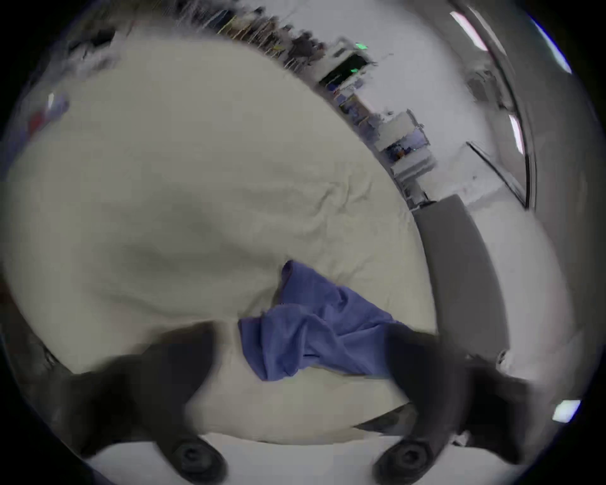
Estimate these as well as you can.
Along the optical axis, the surface at x=349, y=279 is offset behind the surface at x=192, y=242 by 0.17m.
When the surface at x=385, y=255 and the surface at x=405, y=249 are compared by distance to the camera, the closer is the surface at x=385, y=255.
From the camera's viewpoint, the farther of the surface at x=347, y=170 and the surface at x=292, y=205 is the surface at x=347, y=170.
From the surface at x=405, y=249 to the surface at x=347, y=170 it is 0.47m.
The surface at x=301, y=200 appears at a camera distance of 0.32m.
